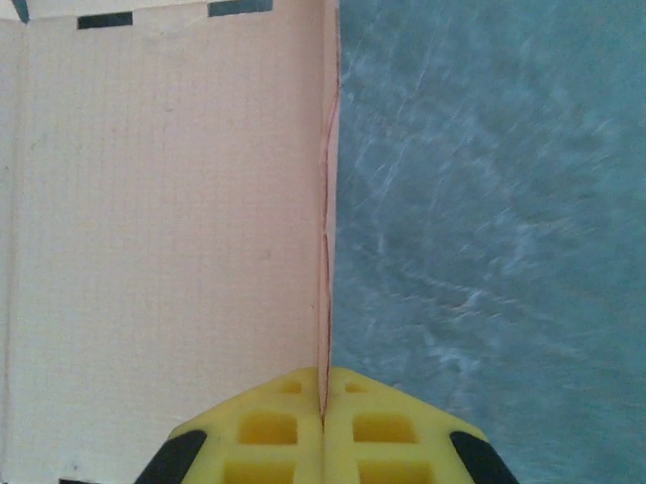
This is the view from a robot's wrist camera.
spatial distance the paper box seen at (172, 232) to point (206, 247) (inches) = 0.5
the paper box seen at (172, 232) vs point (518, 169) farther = point (518, 169)
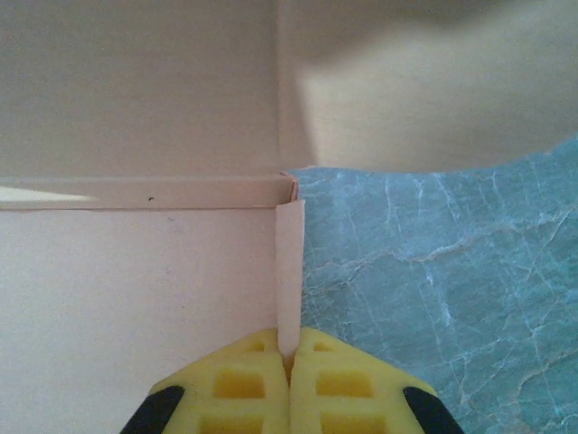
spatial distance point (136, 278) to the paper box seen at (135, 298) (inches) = 0.3
